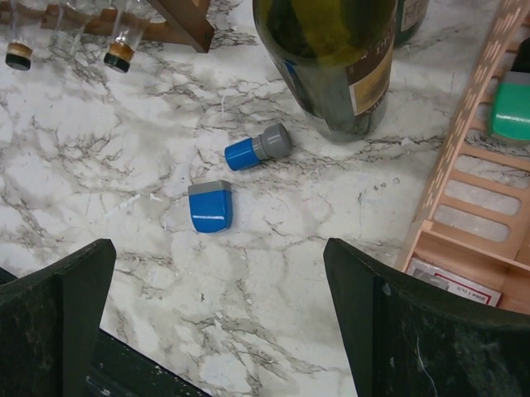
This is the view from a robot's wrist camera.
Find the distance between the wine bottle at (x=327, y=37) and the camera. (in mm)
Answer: 174 millimeters.
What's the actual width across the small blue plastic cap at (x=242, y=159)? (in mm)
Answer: 30 millimeters.
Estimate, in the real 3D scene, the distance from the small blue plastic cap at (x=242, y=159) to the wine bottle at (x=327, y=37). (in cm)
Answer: 19.7 centimeters.
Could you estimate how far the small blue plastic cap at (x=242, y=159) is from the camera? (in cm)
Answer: 36.4 centimeters.
